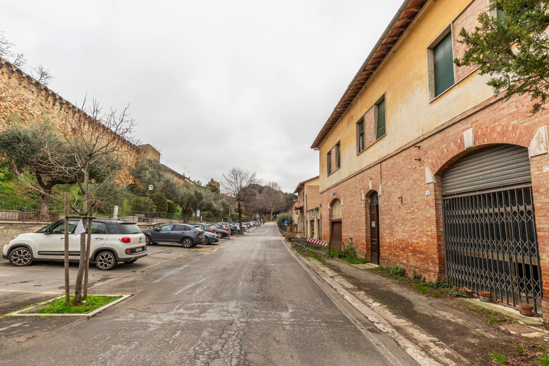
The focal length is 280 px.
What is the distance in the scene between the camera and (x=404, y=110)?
9.77 metres

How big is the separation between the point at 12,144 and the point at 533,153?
2125cm

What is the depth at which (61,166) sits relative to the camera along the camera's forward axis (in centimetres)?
518

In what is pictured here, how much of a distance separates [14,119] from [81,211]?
19.6 meters

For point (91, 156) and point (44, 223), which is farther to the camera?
point (44, 223)

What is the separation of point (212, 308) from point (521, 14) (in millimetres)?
5920

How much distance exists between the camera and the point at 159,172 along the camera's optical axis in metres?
39.7

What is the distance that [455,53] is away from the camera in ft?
24.3

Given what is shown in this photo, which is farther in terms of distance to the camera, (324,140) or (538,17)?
(324,140)

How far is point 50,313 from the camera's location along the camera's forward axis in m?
4.85

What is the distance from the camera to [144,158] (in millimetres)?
42500

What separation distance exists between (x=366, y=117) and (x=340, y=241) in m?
7.79

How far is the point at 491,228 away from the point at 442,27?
220 inches

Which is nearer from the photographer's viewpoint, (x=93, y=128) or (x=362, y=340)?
(x=362, y=340)

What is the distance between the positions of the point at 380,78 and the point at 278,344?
1111 cm

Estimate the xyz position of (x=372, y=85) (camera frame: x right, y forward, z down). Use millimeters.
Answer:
(4354, 12570, -4322)

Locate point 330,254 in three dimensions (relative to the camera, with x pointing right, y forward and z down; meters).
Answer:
(3.18, 15.93, 4.03)

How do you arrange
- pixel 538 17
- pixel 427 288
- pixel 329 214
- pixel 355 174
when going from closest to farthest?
pixel 538 17
pixel 427 288
pixel 355 174
pixel 329 214

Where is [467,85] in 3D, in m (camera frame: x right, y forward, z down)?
(4.64, 6.79, -2.33)

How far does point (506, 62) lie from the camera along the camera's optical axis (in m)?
2.86

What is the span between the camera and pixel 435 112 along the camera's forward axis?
8.01m

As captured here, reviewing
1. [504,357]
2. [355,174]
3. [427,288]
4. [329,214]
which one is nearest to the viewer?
[504,357]

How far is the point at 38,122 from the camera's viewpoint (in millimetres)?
19828
